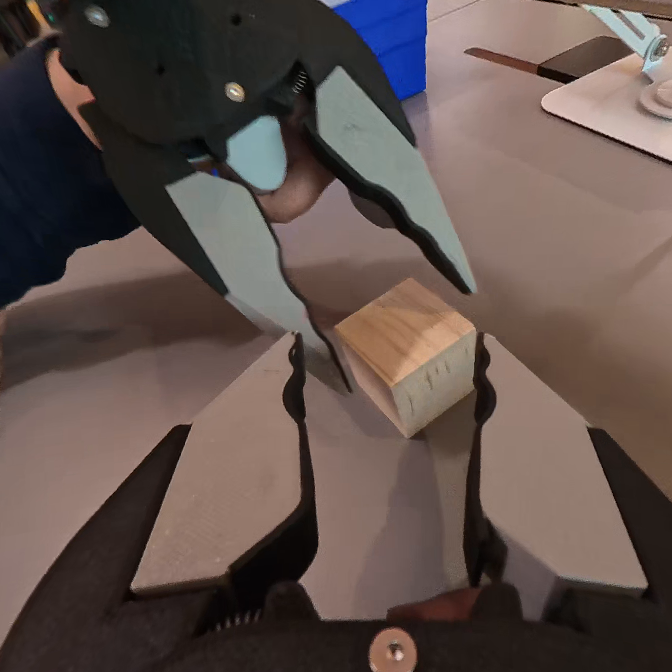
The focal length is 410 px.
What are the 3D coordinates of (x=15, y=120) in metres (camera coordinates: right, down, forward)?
(-0.149, -0.100, 0.230)

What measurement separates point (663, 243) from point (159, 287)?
38.1 cm

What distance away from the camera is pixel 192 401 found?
0.27 m

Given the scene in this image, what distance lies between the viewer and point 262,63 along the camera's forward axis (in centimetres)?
15.5

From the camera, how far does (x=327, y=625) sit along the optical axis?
50mm

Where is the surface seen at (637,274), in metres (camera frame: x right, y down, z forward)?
(0.191, -0.038, 0.237)

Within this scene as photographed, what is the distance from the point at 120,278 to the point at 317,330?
0.973ft

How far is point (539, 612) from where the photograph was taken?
0.06 m

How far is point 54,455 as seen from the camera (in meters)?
0.28

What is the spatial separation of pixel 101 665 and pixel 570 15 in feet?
2.46

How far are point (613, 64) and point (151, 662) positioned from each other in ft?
1.91

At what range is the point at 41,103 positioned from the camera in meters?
0.23

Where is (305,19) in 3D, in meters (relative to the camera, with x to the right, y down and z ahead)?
(-0.008, -0.111, 0.160)

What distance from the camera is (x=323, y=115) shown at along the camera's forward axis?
163mm

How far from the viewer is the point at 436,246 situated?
0.17m

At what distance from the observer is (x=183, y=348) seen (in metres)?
0.31

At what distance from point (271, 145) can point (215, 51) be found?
0.117 ft
